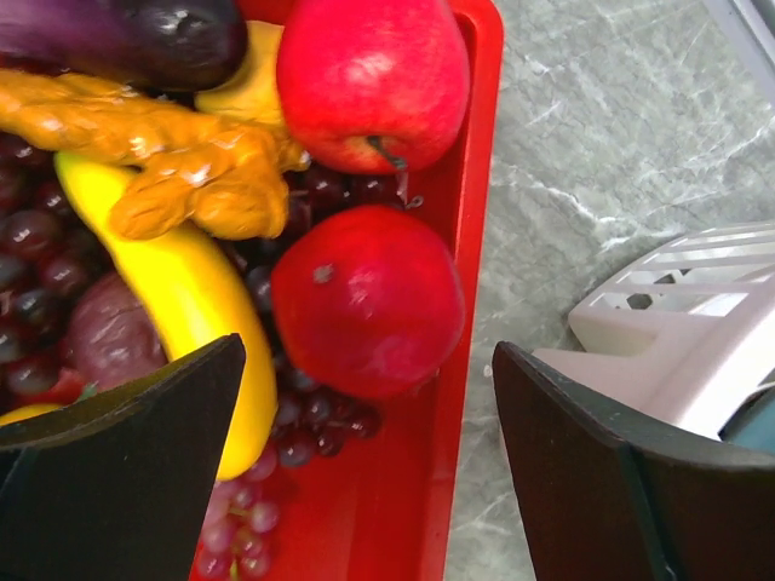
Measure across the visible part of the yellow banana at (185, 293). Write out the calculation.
Real size ≈ 3.5 cm
Opposite edges: (149, 313), (232, 268)
Apparent size = sqrt((232 - 149)^2 + (313 - 268)^2) = 94 px
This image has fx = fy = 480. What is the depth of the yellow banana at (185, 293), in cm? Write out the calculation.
Depth = focal length * real size / apparent size = 480 * 3.5 / 94 = 17.9 cm
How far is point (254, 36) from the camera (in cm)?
20.6
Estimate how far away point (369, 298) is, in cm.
16.0
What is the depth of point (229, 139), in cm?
18.1
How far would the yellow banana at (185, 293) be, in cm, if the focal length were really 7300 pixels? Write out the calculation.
Depth = focal length * real size / apparent size = 7300 * 3.5 / 94 = 271.8 cm
